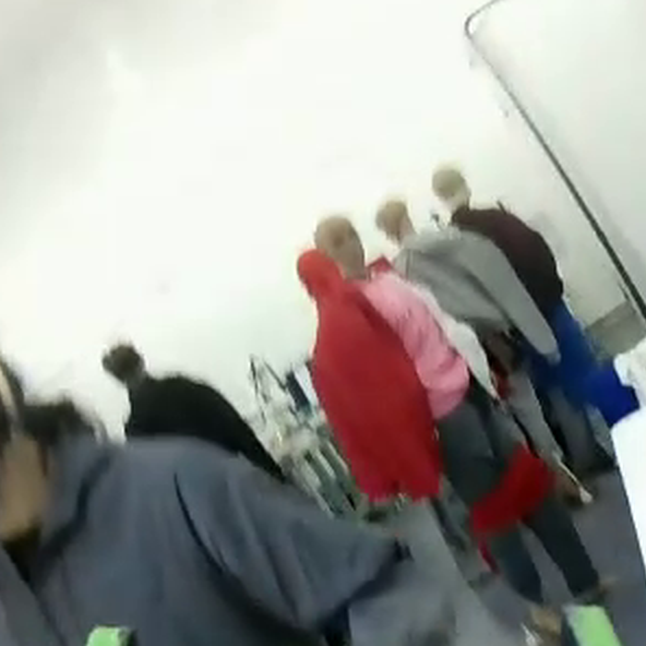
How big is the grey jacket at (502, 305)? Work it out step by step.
Actual size: about 75.8 cm
Opposite edges: (418, 234), (558, 353)
Size in pixels = sqrt((558 - 418)^2 + (353 - 234)^2) = 184 px
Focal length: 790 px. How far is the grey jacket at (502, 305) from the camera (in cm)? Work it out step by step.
Distance from the camera = focal length * actual size / size in pixels = 790 * 75.8 / 184 = 325.4 cm
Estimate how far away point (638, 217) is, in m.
3.313
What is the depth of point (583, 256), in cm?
429.9
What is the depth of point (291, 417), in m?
4.976
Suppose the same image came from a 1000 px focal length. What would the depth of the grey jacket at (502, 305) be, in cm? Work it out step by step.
Distance from the camera = focal length * actual size / size in pixels = 1000 * 75.8 / 184 = 412.0 cm
